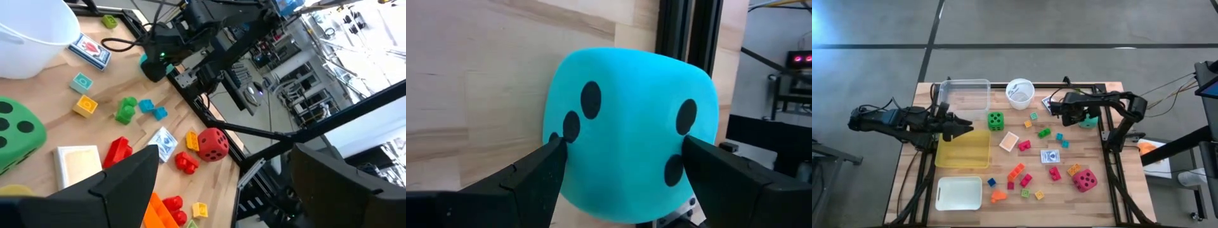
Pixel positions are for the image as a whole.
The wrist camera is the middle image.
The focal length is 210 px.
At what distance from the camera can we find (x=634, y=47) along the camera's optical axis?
0.571 ft

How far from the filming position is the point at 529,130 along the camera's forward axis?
0.134 m

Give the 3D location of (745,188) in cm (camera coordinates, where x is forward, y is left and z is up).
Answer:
(6.4, -4.3, -2.4)

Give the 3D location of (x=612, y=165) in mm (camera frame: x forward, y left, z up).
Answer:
(87, -2, -22)

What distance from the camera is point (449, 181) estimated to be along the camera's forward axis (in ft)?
0.370

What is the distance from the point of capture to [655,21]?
0.600 feet

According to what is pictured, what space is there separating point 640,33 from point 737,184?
0.142 m

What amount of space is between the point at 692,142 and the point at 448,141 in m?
0.125

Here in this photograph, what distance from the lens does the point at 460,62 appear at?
0.107 metres

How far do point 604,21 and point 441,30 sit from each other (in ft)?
0.323

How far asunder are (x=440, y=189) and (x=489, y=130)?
3.9 centimetres

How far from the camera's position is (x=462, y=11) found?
0.339 ft

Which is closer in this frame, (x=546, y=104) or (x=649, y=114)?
(x=649, y=114)

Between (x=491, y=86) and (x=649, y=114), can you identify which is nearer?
(x=649, y=114)

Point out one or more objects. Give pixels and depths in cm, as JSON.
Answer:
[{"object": "teal die", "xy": [632, 137], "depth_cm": 8.5}]

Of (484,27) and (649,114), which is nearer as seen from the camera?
(649,114)

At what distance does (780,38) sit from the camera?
6.773 feet

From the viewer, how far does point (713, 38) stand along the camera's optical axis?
0.708ft
